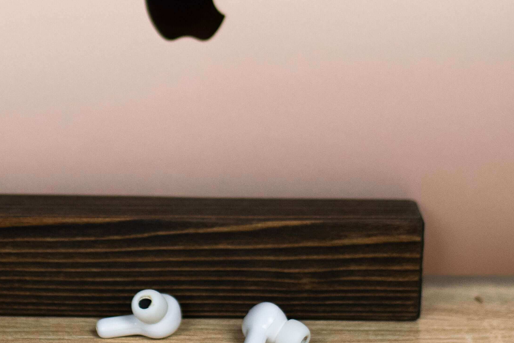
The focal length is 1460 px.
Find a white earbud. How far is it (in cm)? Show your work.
Position in the image: (145, 318)
Edges: (95, 331), (180, 307)
Apparent size = √((180 - 95)² + (331 - 307)²) = 88 px
True size ≈ 3.2 cm
Depth = focal length × true size / apparent size = 1460 × 3.2 / 88 = 53.1 cm
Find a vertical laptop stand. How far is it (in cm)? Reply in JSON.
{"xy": [180, 254], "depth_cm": 54.3}
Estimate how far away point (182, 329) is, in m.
0.544
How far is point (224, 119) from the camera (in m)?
0.559
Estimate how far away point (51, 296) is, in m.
0.548
